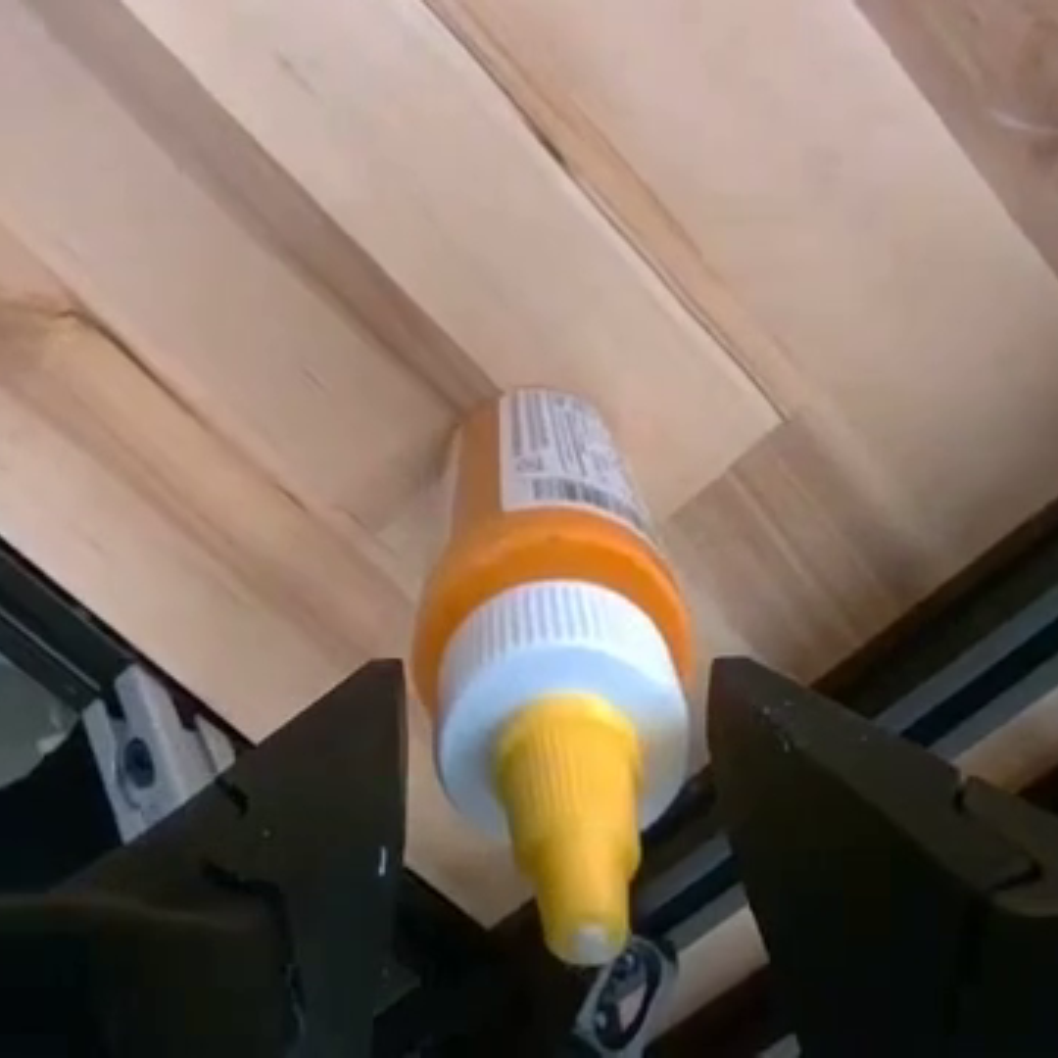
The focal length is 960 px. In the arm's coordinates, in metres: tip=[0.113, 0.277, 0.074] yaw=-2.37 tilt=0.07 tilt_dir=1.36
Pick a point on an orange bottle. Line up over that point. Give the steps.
Orange bottle: at (542, 630)
Going straight down, the gripper lands at: (577, 693)
Gap right in the picture ≈ -0.004 m
Gap up in the picture ≈ 0.013 m
Picture right, in the arm's axes = (cos(yaw), sin(yaw)) = (cos(-2.37), sin(-2.37)) = (-0.717, -0.697)
Picture up, in the arm's axes = (-sin(yaw), cos(yaw)) = (0.697, -0.717)
Move = gap right · picture right + gap up · picture up = -0.004 · (-0.717, -0.697) + 0.013 · (0.697, -0.717) = (0.012, -0.007) m
Goal = tip + move = (0.113, 0.277) + (0.012, -0.007) = (0.125, 0.270) m
Distance to move = √(0.012² + (-0.007)²) = 0.014 m
Lined up before the move (within 0.02 m)? 0.014 < 0.02, so yes
